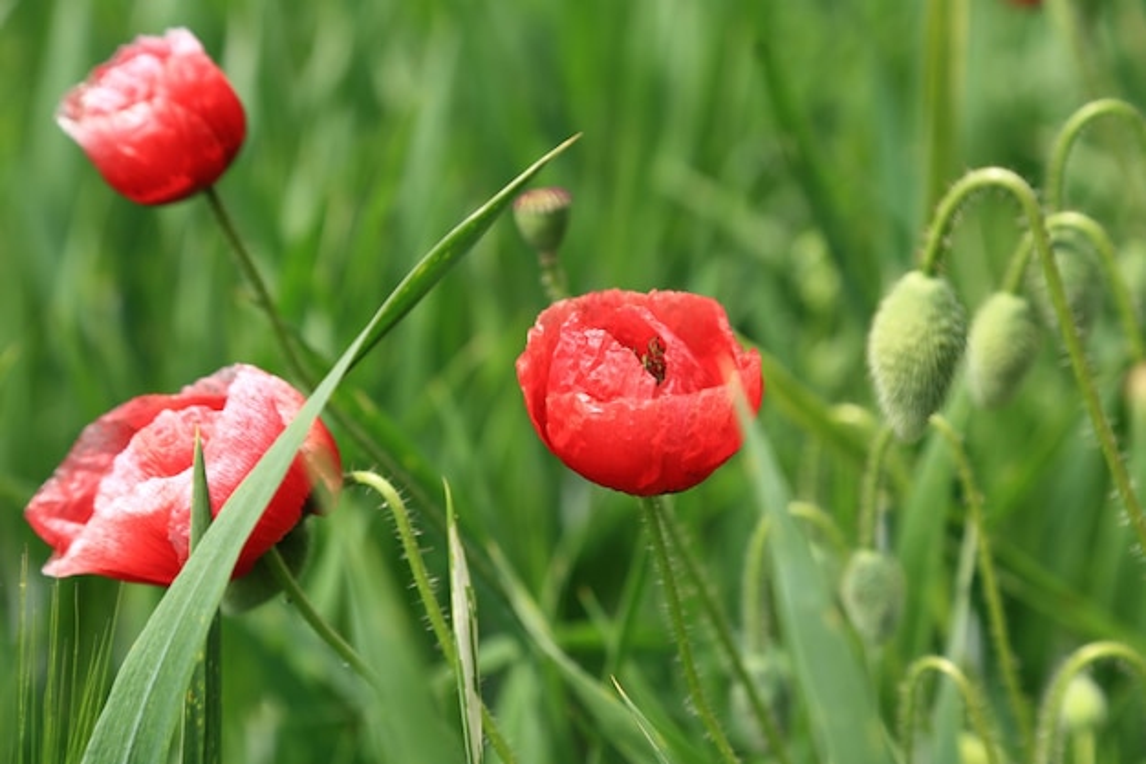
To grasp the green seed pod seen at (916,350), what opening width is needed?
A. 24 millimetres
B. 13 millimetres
B
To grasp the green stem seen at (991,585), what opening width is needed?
2 millimetres.
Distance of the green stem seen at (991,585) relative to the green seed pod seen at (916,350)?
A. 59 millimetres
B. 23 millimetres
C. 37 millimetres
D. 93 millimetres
C
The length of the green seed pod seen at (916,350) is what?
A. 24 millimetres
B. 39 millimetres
A
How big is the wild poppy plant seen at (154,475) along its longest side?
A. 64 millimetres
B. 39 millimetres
B
